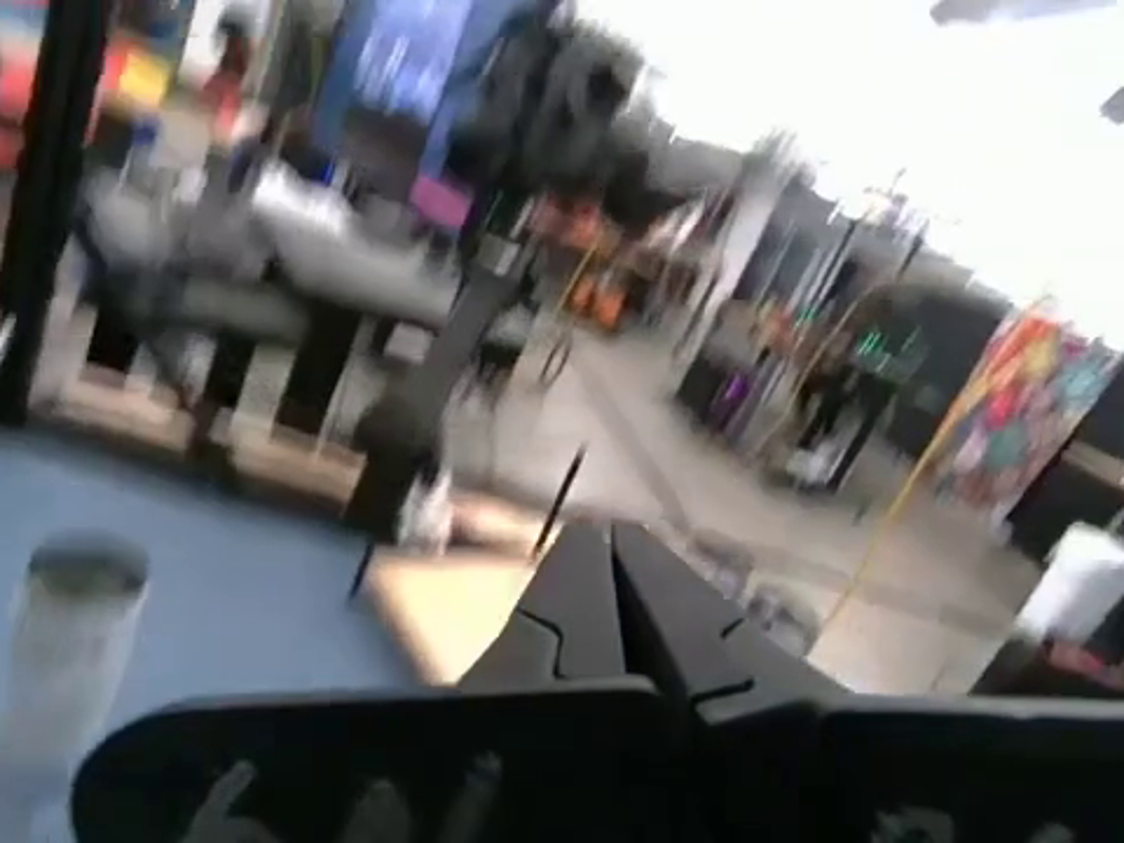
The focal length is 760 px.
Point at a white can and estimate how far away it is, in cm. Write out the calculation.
Position in the image: (80, 598)
Endpoints: (13, 639), (124, 664)
Apparent size = √((124 - 13)² + (664 - 639)²) = 114 px
Actual size ≈ 5.3 cm
Distance from the camera = focal length · actual size / apparent size = 760 · 5.3 / 114 = 35.3 cm
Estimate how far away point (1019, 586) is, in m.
4.135
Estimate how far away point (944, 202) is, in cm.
428.6
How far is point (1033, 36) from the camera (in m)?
3.883
